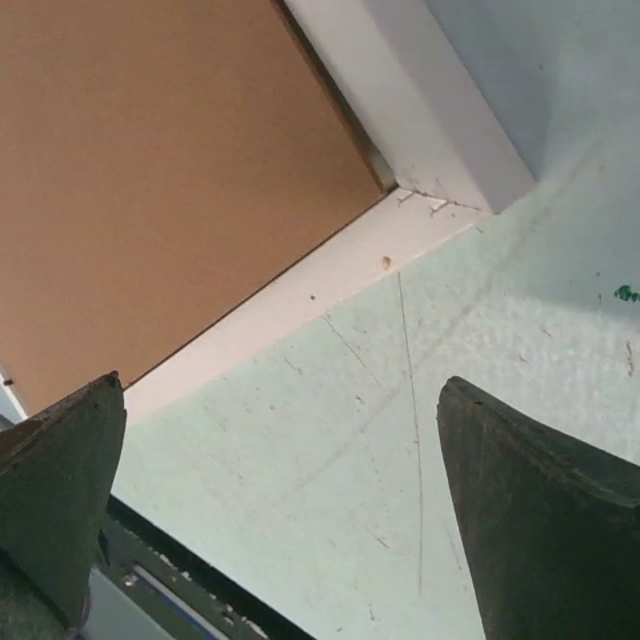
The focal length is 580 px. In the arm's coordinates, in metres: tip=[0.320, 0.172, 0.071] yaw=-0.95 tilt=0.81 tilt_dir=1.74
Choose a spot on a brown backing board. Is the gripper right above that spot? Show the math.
Brown backing board: pixel (110, 140)
Where the gripper would land: (407, 300)
Offset right in the picture ≈ -0.127 m
Offset up in the picture ≈ 0.032 m
Picture right, in the arm's axes = (cos(yaw), sin(yaw)) = (cos(-0.95), sin(-0.95)) = (0.582, -0.813)
Picture up, in the arm's axes = (-sin(yaw), cos(yaw)) = (0.813, 0.582)
Move = offset right × picture right + offset up × picture up = -0.127 × (0.582, -0.813) + 0.032 × (0.813, 0.582) = (-0.048, 0.122) m
Goal = tip + move = (0.320, 0.172) + (-0.048, 0.122) = (0.272, 0.294) m
Distance to move = √((-0.048)² + 0.122²) = 0.131 m
Lined up (within 0.02 m)? 0.131 ≥ 0.02, so no
